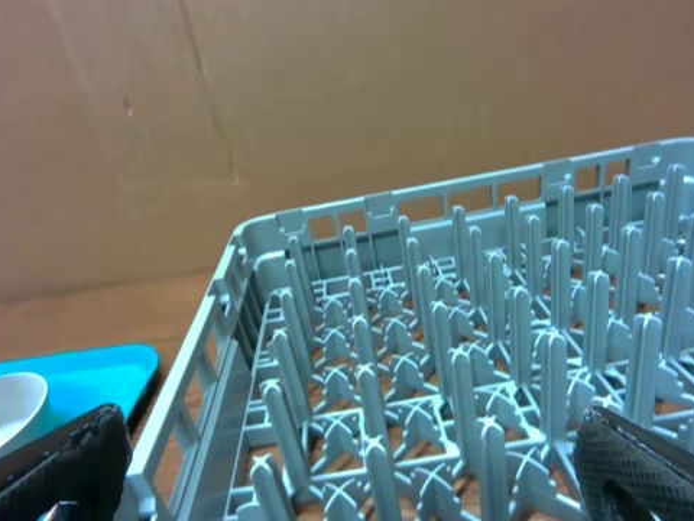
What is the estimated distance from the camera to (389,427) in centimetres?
32.2

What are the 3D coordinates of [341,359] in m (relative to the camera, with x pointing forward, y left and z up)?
(0.420, 0.005, -0.088)

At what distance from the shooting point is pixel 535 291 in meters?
0.425

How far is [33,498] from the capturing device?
6.8 cm

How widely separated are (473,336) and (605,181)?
225 mm

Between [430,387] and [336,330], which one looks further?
[336,330]

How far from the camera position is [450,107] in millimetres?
560

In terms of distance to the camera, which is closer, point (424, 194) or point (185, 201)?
point (424, 194)

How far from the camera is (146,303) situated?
606mm

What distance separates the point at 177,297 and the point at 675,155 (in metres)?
0.580

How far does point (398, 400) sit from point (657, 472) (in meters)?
0.295

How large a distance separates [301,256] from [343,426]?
218 millimetres

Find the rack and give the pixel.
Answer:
(499, 319)

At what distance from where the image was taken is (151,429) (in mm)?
198

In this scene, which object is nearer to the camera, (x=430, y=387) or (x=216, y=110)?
(x=430, y=387)

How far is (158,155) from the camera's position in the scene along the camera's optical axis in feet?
1.936

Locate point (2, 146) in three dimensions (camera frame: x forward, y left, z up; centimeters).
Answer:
(59.0, 43.7, 14.4)

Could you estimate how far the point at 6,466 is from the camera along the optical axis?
0.220ft
